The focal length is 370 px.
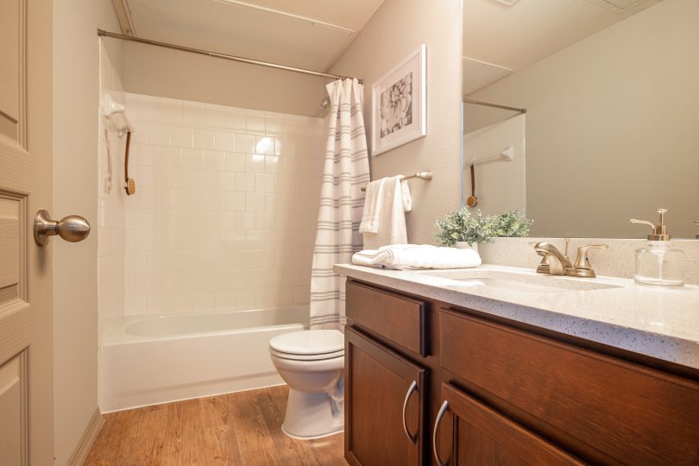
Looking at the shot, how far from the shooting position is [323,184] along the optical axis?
7.38ft

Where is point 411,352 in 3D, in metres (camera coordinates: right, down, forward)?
(0.15, 0.30, 0.92)

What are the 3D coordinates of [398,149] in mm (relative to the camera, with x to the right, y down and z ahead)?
(264, -451, 1989)

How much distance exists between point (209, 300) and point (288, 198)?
99 cm

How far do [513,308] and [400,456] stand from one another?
570 mm

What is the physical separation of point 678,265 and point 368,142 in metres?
1.72

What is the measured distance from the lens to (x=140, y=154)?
2.56 metres

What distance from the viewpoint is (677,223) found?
2.91ft

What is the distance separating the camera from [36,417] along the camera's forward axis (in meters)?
0.58

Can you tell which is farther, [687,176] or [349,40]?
[349,40]

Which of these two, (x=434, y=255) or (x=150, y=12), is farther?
(x=150, y=12)

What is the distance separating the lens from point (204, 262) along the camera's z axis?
9.00ft

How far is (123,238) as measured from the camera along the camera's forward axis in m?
2.48

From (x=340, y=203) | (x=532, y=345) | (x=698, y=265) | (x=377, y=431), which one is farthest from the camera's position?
(x=340, y=203)

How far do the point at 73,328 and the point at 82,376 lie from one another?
0.27 metres

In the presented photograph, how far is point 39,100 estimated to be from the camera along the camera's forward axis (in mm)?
602

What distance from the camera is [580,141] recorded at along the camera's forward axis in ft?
3.63

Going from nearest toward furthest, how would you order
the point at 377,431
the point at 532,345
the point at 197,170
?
the point at 532,345 < the point at 377,431 < the point at 197,170

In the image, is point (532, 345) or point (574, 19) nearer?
point (532, 345)

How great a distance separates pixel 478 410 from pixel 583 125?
901 mm

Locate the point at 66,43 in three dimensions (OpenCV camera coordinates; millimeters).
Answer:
(-1078, -723, 1402)

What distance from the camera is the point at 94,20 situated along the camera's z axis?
5.75ft

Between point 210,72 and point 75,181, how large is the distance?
64.4 inches
